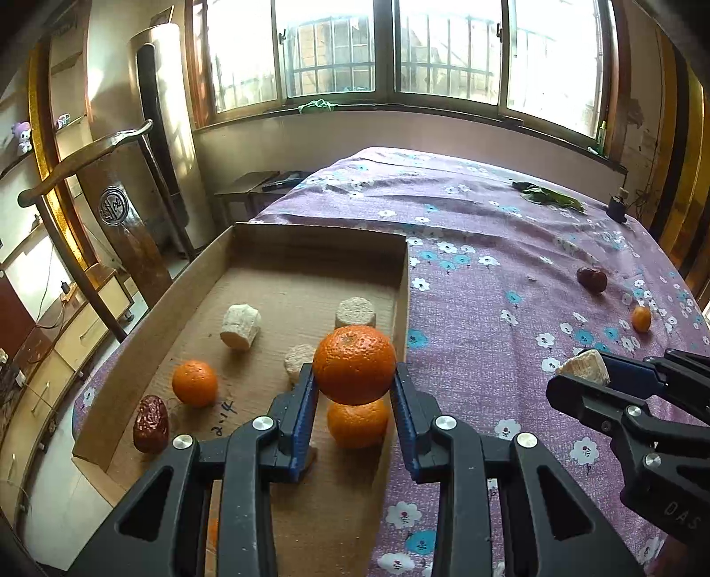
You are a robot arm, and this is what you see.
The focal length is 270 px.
- Tell me the distance from the viewpoint to pixel 549,310.
- I'd estimate 24.3 cm.
- Tell me the distance from the viewpoint to the box at 310,248.
- I'd estimate 29.6 cm.
- Tell me the distance from the viewpoint to pixel 172,168.
- I'd estimate 129.7 cm.
- Tell me the distance from the viewpoint to pixel 339,87.
- I'd estimate 129.0 cm.
